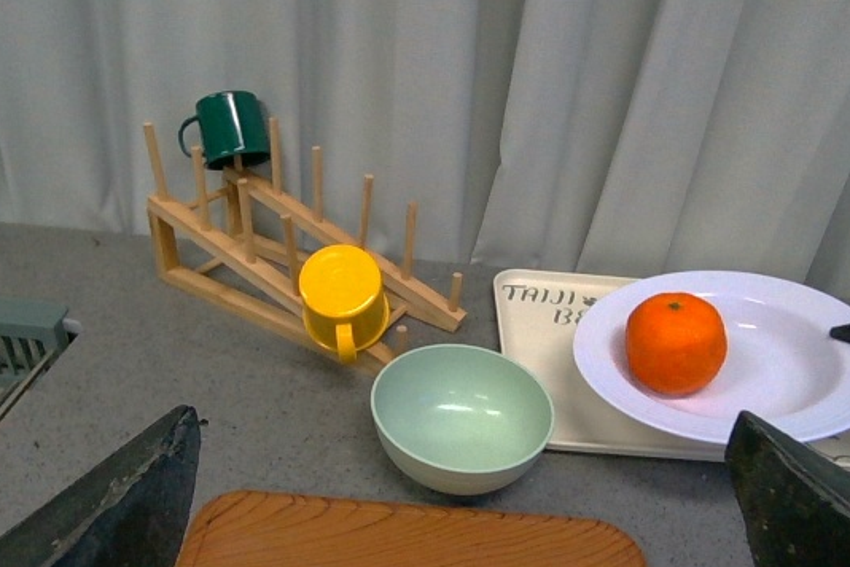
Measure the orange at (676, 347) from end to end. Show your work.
True size ≈ 8.4 cm
Edge pixels: (676, 292), (676, 395)
Size in pixels = 395 − 292 = 103 px
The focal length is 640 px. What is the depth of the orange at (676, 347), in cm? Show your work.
Depth = focal length × true size ÷ size in pixels = 640 × 8.4 ÷ 103 = 52.2 cm
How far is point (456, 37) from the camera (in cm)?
62.0
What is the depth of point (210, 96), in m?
0.674
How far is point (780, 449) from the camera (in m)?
0.087
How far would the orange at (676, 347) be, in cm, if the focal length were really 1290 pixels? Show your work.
Depth = focal length × true size ÷ size in pixels = 1290 × 8.4 ÷ 103 = 105.2 cm
